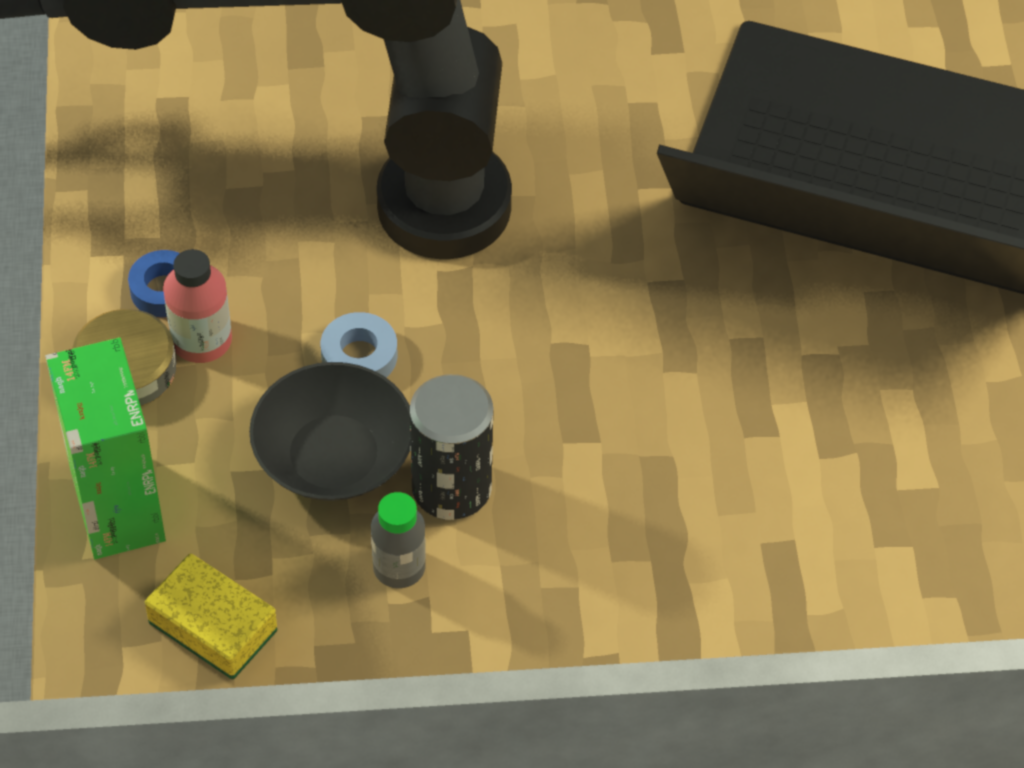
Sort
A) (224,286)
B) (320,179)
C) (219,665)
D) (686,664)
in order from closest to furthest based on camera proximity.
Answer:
(686,664)
(219,665)
(224,286)
(320,179)

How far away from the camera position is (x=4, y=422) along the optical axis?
325.0 centimetres

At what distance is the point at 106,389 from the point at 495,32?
0.627 m

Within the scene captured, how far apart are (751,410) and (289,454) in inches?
15.40

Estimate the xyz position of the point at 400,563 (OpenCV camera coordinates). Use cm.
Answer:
(-8.9, 14.2, 209.1)

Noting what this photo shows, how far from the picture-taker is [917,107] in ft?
7.909

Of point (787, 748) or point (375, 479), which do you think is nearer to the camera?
point (787, 748)

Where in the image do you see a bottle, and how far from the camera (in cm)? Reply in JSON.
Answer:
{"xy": [398, 541], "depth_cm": 207.0}

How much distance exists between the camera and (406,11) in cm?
207.0

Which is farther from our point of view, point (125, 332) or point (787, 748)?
point (125, 332)

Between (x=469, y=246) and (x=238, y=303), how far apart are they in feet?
0.679

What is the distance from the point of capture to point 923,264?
2.311 metres

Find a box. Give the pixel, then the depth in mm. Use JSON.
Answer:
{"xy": [107, 447], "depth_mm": 2013}

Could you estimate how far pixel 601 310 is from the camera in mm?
2287

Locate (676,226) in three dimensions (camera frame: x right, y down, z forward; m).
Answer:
(0.146, -0.140, 2.341)

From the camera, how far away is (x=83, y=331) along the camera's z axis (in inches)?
87.41

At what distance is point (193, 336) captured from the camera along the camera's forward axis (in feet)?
7.267

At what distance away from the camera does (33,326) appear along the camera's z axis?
3335 mm

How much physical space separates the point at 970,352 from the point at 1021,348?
4.5 centimetres
